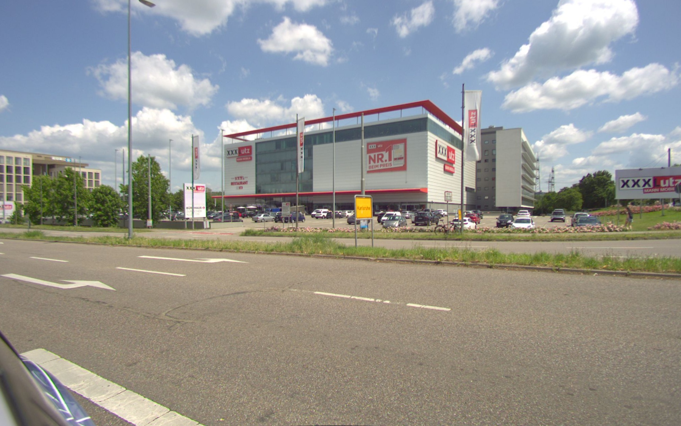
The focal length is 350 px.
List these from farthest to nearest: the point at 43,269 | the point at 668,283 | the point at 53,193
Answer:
the point at 53,193 → the point at 43,269 → the point at 668,283

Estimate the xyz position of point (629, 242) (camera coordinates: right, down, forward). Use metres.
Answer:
(13.28, 1.37, 15.97)

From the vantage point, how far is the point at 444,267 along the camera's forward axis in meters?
8.10

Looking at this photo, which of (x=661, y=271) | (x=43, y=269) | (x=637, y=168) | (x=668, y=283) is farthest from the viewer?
(x=637, y=168)

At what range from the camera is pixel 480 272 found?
7.39 meters

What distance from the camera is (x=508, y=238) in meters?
19.8

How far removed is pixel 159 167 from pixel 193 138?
12.0 meters

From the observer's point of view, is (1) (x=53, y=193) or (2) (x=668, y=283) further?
(1) (x=53, y=193)

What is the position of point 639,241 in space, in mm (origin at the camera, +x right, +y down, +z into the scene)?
(14671, 1368, 17051)

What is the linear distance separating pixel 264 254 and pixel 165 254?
154 inches

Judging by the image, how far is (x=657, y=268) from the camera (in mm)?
6524

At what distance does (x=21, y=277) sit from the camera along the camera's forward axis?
8655 millimetres

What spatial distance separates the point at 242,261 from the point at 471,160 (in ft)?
68.5

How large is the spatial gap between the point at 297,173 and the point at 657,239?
1042 inches

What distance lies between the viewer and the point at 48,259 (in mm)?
12187

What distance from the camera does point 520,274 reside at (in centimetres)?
702

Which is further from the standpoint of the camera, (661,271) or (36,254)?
(36,254)

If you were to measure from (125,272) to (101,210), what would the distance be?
194 feet

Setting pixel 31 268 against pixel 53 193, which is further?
pixel 53 193

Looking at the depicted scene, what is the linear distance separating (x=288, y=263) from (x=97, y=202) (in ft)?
196

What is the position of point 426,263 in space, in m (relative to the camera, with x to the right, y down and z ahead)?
(2.20, 1.21, 8.56)

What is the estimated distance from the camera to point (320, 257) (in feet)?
33.4

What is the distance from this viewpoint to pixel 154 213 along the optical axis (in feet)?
165
